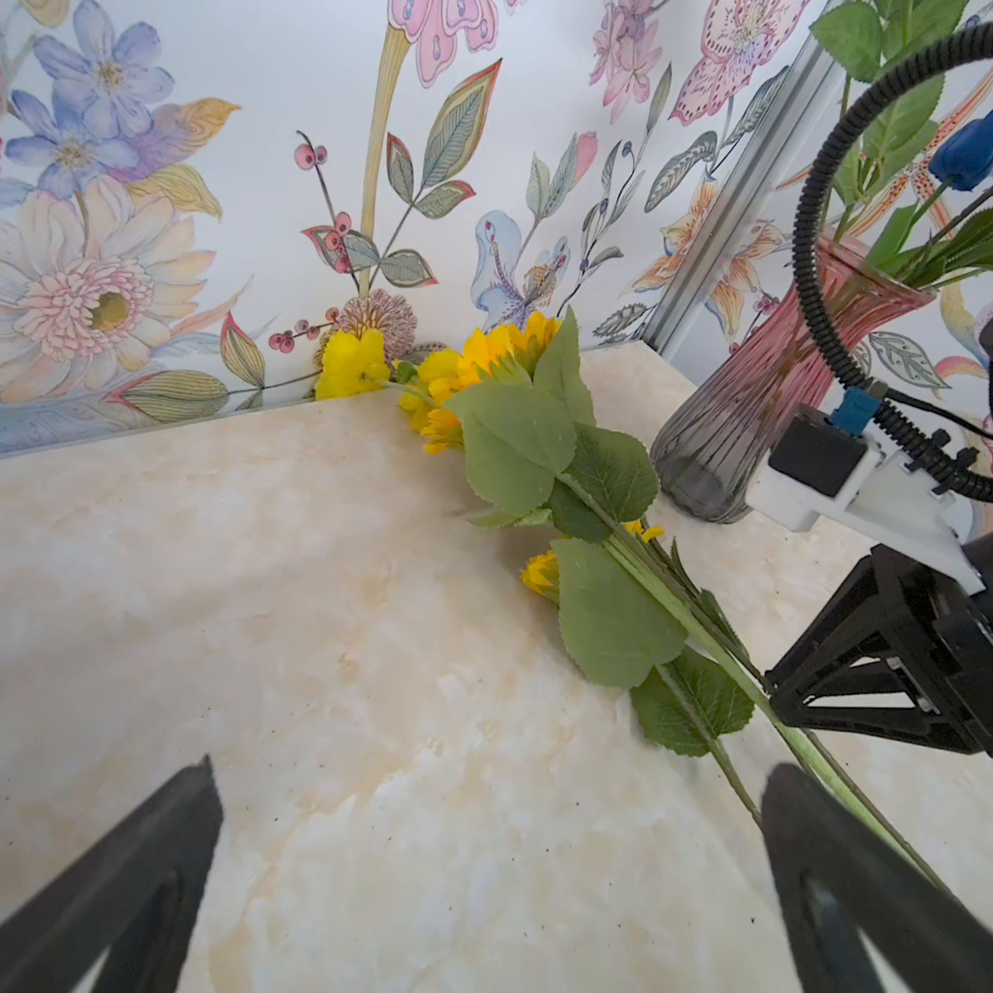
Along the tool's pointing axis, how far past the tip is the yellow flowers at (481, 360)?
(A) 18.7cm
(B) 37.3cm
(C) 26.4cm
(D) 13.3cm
(C)
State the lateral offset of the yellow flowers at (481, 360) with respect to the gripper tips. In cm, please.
left by 0.7cm
